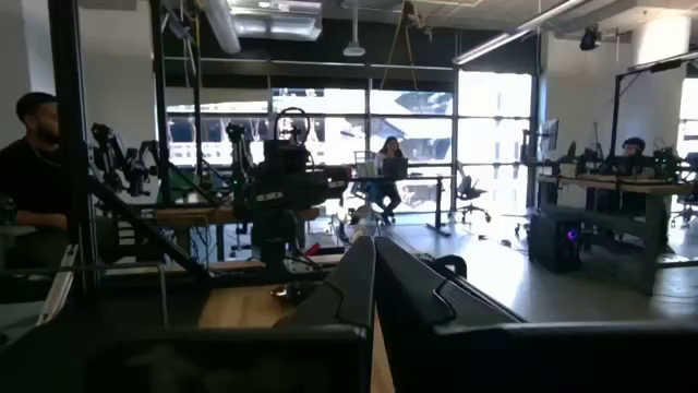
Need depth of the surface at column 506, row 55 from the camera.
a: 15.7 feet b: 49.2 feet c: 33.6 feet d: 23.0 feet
a
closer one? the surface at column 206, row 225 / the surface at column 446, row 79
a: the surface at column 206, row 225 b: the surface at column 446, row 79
a
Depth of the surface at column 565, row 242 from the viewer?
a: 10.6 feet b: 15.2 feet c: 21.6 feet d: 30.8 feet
a
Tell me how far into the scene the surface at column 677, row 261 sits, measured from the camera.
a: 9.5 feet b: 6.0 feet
a
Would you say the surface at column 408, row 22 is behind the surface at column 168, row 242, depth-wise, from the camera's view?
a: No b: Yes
b
